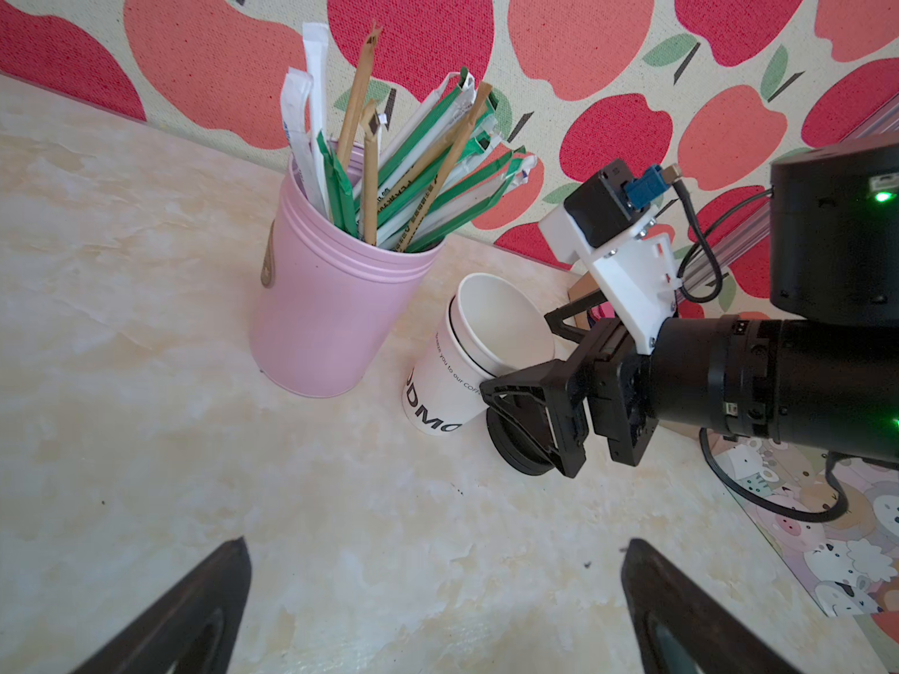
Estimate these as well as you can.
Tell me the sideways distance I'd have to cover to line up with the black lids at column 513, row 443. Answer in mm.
Roughly 80 millimetres to the right for the black lids at column 513, row 443.
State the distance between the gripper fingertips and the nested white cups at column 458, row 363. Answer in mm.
Distance is 192 millimetres.
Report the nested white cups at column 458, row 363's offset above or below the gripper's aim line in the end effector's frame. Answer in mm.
For the arm to point straight at the nested white cups at column 458, row 363, its up/down shift in the end effector's frame is 55 millimetres down.
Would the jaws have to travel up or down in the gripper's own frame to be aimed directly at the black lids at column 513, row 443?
For pointing at the black lids at column 513, row 443, the required vertical shift in the gripper's frame is down.
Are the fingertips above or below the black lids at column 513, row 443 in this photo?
The fingertips appear below the black lids at column 513, row 443 in the photo.
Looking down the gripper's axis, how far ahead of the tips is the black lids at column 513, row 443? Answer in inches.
Roughly 8.9 inches ahead of the tips.
